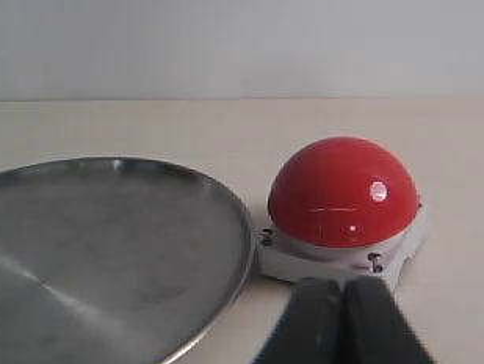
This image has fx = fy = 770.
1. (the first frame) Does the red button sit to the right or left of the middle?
right
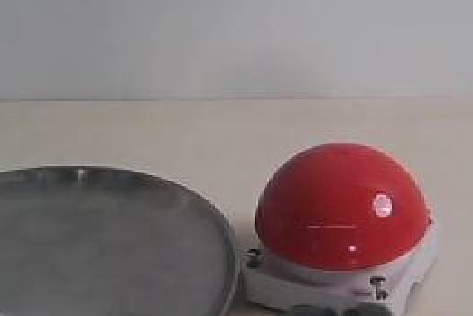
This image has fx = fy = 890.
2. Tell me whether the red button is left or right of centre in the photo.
right
